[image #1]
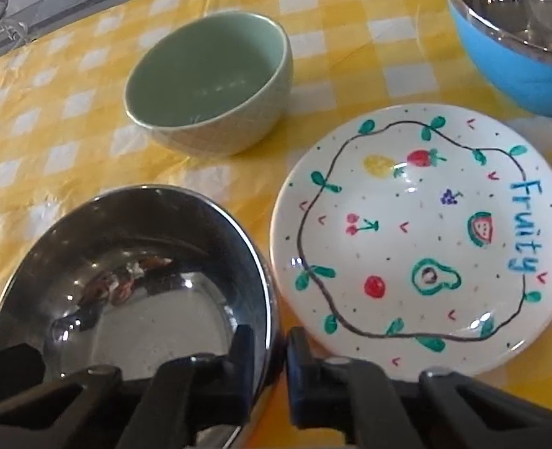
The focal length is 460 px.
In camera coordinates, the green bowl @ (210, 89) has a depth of 11.3in.
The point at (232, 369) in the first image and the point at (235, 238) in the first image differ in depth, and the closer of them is the point at (232, 369) in the first image.
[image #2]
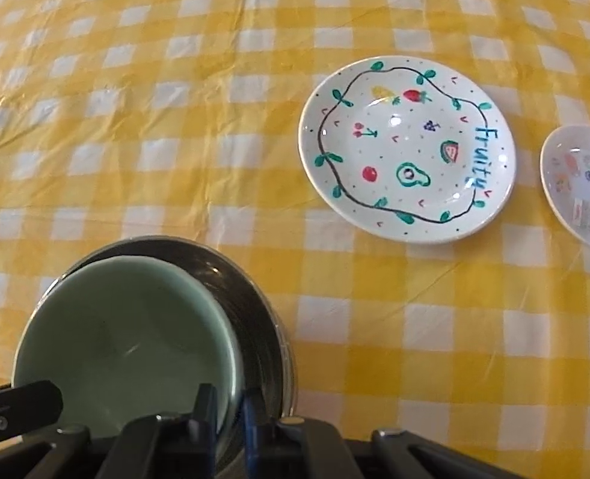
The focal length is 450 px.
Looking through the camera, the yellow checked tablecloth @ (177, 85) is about 13.6in away.
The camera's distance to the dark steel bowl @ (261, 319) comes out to 6.2in.
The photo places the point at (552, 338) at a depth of 9.8in.
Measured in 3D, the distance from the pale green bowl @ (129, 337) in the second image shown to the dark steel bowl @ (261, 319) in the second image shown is 2.3in.
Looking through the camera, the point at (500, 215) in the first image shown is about 8.3in away.
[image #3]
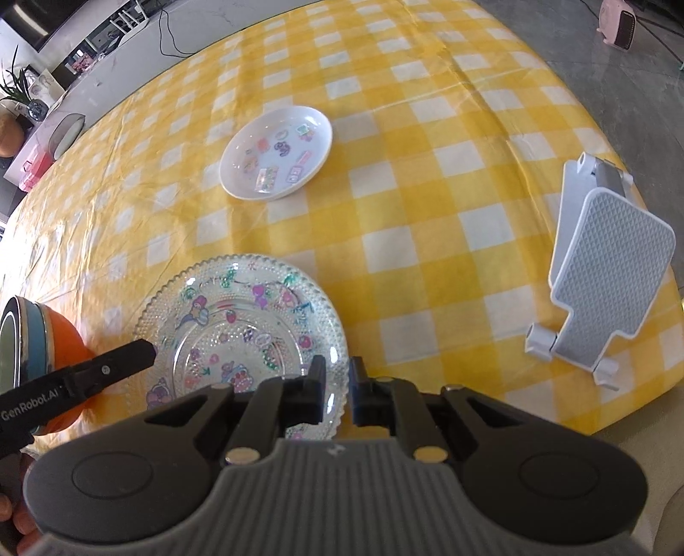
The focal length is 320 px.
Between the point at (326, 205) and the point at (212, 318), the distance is 4.3in.
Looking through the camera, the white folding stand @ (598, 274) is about 4.9in away.
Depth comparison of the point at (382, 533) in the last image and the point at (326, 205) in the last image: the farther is the point at (326, 205) in the last image.
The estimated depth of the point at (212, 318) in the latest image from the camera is 7.4in.
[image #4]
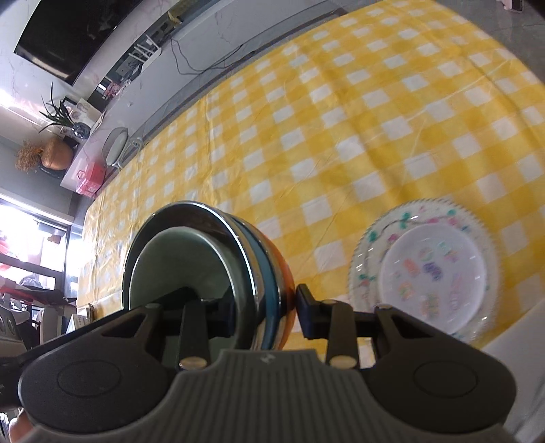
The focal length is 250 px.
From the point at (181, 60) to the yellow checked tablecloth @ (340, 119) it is 62.0in.
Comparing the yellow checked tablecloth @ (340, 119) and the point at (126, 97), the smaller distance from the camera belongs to the yellow checked tablecloth @ (340, 119).
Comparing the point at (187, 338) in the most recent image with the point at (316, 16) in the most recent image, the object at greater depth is the point at (316, 16) in the most recent image.
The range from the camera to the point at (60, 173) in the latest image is 75.9in.
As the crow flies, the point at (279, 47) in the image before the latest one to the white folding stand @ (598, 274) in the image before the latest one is 16.1in.
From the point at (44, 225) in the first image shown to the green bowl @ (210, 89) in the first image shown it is 5.9in.
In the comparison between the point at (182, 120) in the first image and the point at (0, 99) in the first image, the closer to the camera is the point at (182, 120) in the first image.
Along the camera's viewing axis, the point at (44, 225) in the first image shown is 11.8in out.
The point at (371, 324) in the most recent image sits 3.3in from the camera.
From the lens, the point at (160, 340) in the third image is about 7.4in away.
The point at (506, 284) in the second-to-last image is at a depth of 6.9in.
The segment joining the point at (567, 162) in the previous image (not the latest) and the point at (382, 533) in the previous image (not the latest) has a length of 9.8in.
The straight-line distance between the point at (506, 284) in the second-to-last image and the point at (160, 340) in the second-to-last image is 8.8in.
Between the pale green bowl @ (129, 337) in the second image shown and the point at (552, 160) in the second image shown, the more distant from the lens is the point at (552, 160) in the second image shown.
